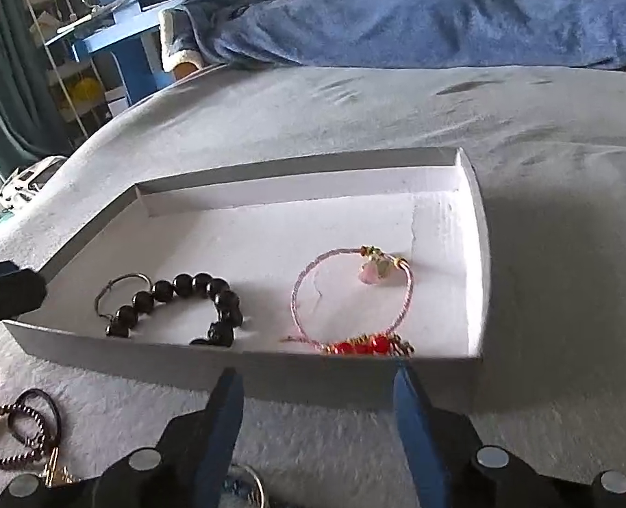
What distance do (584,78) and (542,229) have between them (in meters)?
0.511

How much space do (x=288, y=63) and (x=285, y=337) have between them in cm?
88.0

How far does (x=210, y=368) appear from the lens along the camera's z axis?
0.578ft

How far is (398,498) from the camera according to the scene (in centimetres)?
13.3

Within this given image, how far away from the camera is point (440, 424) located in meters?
0.087

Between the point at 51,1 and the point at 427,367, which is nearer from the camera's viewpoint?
the point at 427,367

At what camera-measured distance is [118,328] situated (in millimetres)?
235

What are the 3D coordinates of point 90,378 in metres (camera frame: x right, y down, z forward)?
(-0.133, 0.073, 0.218)

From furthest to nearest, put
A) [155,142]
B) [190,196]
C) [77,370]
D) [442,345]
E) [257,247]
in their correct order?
[155,142], [190,196], [257,247], [77,370], [442,345]

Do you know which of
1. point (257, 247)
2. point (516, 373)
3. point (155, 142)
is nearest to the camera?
point (516, 373)

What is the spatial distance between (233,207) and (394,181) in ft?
0.447

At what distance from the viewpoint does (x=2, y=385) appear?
0.745ft

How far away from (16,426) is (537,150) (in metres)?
0.467

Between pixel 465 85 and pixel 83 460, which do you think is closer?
pixel 83 460

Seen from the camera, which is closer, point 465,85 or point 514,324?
point 514,324

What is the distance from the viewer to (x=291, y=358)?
0.510 ft

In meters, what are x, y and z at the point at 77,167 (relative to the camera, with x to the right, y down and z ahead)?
(-0.376, -0.143, 0.593)

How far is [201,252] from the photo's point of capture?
30.7cm

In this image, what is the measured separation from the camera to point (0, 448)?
180mm

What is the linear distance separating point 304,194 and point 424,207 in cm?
9.6

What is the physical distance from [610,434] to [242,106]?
693 millimetres

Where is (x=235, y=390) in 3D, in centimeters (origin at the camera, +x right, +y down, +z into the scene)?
(-2.1, 3.6, 10.6)

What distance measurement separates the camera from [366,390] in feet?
0.517
